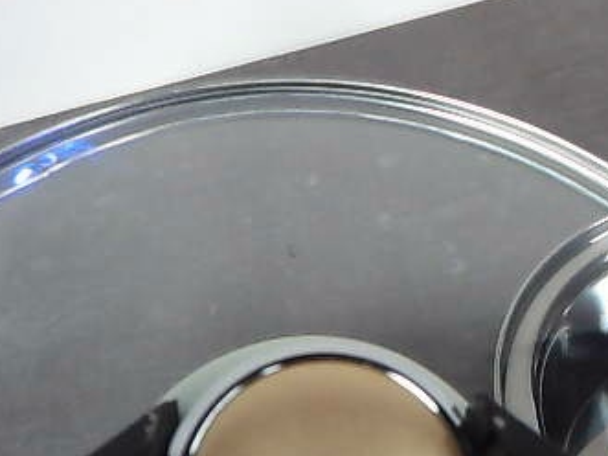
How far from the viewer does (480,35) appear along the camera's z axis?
817 millimetres

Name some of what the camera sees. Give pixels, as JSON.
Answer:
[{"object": "glass lid", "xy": [276, 238]}]

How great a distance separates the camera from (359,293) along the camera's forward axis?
0.601 metres

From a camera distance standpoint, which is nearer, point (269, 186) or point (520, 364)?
point (520, 364)

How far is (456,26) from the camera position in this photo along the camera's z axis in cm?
83.9

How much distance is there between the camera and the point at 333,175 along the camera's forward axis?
70.9cm

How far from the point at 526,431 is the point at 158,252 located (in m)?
0.591

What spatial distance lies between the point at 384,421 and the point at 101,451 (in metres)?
0.037

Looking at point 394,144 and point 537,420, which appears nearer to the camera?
point 537,420

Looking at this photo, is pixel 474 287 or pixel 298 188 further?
pixel 298 188

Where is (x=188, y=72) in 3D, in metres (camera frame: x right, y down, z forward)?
(-0.116, -0.156, 0.849)

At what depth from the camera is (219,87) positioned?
0.594 ft

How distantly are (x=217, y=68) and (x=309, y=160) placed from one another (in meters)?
0.180

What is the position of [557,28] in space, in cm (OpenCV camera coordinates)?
(24.0, -18.9, 79.3)

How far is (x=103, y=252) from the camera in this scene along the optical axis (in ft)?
2.301

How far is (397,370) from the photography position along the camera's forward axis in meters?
0.111

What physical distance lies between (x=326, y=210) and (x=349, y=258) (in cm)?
6.1

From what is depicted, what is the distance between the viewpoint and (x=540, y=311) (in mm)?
385
